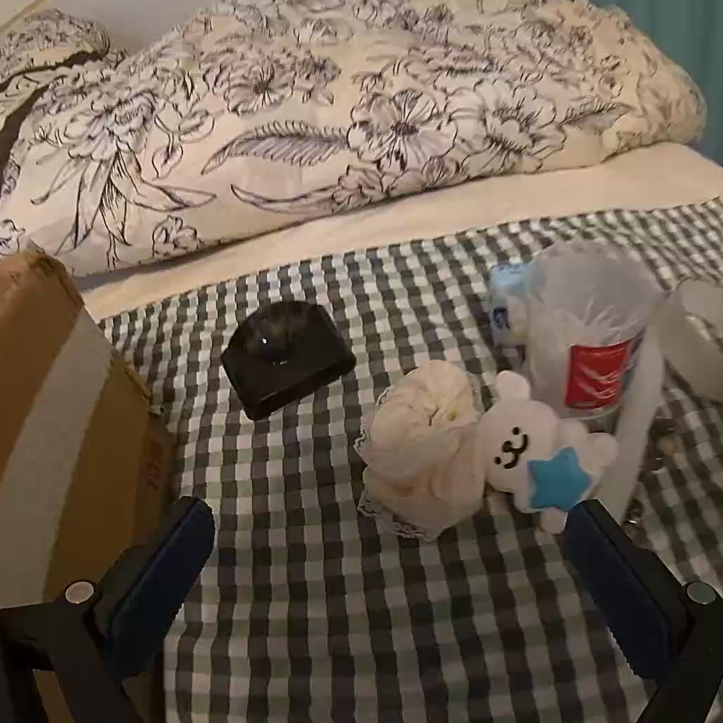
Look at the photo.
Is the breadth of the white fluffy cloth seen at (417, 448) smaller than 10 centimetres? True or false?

true

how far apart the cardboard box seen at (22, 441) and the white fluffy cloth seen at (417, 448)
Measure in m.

0.166 metres

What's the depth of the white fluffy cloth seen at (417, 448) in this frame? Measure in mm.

It's roughly 193 millimetres from the lens.

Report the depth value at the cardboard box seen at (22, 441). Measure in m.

It's about 0.111 metres away.

